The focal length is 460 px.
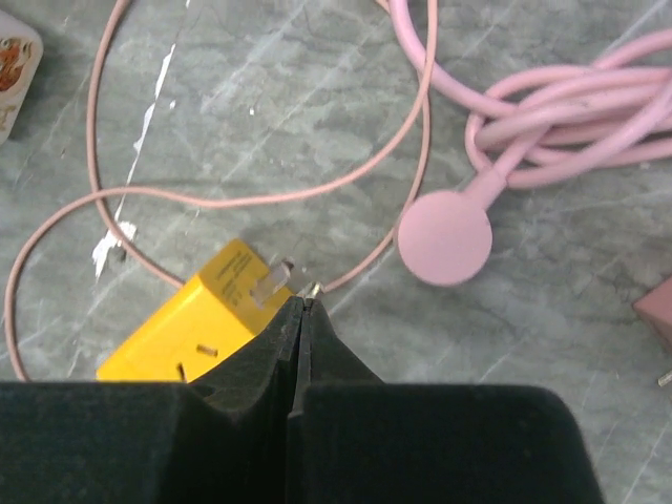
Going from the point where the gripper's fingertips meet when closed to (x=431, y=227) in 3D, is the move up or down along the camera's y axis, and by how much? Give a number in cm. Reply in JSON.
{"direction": "up", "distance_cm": 2.7}

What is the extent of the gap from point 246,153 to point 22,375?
166 mm

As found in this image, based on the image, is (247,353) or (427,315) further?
(427,315)

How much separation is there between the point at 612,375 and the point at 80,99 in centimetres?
28.1

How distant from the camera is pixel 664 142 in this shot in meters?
0.184

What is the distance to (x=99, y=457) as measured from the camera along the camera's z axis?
30 mm

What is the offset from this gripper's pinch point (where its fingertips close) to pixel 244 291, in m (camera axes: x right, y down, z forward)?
(-0.024, -0.003, 0.020)

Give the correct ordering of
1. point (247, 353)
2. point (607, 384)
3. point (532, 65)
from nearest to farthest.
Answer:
point (247, 353)
point (532, 65)
point (607, 384)

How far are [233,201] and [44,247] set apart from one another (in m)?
0.098

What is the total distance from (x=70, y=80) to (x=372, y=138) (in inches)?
5.49

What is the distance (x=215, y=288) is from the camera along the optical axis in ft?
0.513

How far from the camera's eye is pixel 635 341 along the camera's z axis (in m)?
0.217

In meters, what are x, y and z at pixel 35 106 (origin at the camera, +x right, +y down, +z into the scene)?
(-0.139, -0.067, 0.204)

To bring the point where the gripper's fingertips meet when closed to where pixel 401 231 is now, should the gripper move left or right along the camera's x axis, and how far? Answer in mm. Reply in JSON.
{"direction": "right", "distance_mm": 36}

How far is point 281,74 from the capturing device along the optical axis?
0.199m

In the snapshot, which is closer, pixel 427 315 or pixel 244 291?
pixel 244 291

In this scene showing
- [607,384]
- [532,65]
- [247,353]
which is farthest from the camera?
[607,384]

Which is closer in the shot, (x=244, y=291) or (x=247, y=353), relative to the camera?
(x=247, y=353)

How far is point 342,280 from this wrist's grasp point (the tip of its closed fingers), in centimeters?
6.6

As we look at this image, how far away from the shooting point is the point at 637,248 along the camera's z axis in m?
0.209

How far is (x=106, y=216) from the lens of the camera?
211 millimetres

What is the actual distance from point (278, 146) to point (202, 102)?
4.0 centimetres

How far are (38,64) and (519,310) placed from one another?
249mm

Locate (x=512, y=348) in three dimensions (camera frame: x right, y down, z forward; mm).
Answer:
(84, 46, 220)

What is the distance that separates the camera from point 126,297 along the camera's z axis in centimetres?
22.1

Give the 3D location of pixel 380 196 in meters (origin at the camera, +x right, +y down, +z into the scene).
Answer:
(0.020, -0.025, 0.208)

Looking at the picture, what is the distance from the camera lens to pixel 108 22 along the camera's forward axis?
0.643 feet
